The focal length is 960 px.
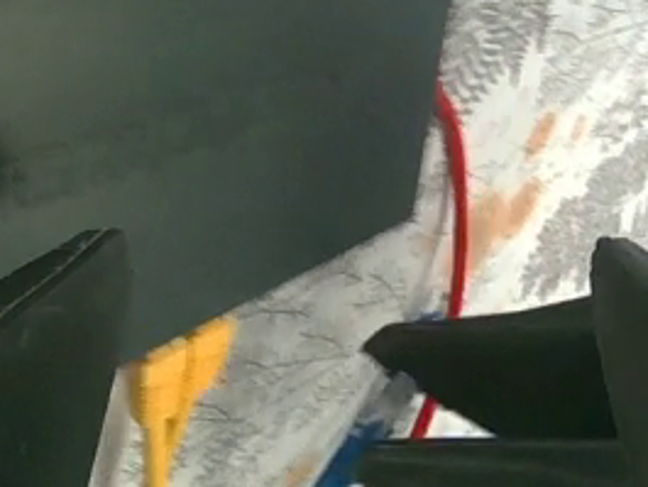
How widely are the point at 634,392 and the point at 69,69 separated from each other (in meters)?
0.098

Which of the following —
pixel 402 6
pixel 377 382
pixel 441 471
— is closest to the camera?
pixel 402 6

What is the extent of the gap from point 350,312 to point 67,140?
19.7 centimetres

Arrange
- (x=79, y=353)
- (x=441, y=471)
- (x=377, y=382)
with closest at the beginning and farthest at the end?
(x=79, y=353)
(x=441, y=471)
(x=377, y=382)

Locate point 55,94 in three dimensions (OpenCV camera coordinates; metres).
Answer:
(-0.043, -0.024, 0.152)

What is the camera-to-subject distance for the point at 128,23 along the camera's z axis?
15.8cm

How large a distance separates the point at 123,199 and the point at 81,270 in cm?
4.5

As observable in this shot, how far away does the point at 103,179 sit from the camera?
0.168 metres

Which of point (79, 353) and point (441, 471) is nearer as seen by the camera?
point (79, 353)

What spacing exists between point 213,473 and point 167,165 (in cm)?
16.7

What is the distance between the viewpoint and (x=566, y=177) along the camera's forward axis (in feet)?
1.516

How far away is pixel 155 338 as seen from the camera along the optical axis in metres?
0.201

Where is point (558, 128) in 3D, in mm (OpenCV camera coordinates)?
(105, -51, 422)

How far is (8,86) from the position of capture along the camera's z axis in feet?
0.478

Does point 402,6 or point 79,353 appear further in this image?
point 402,6

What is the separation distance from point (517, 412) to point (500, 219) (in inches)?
5.81

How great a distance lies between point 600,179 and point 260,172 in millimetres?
350

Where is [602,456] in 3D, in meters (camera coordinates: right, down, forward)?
(0.067, 0.050, 0.232)

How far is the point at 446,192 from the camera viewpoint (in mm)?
361

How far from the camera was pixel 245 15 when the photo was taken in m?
0.177

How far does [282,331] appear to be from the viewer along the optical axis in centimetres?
31.2

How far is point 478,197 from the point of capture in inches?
15.29
